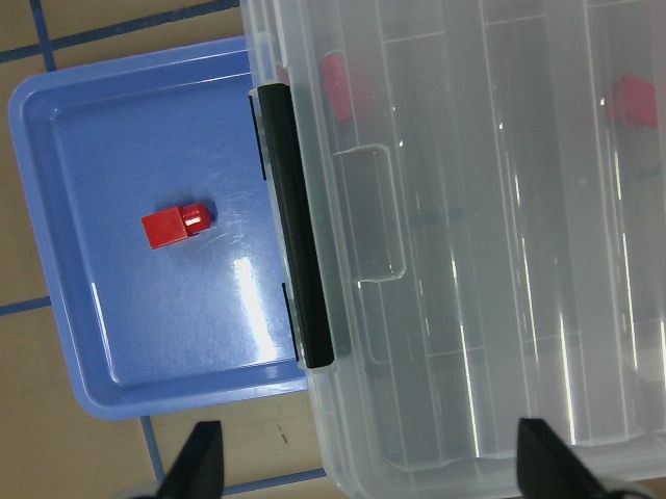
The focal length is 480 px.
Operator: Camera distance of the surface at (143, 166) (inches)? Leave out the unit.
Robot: 18.4
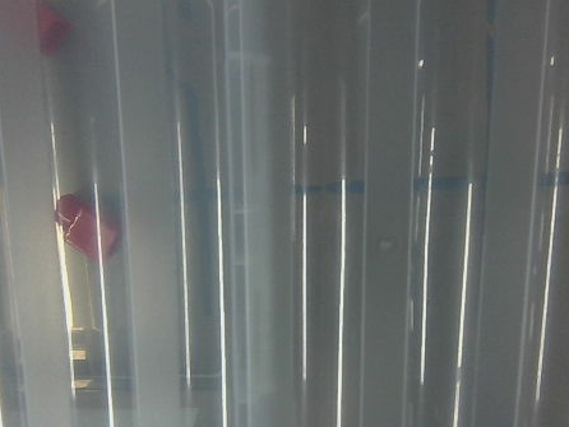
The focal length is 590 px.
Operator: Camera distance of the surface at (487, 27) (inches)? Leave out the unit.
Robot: 17.8
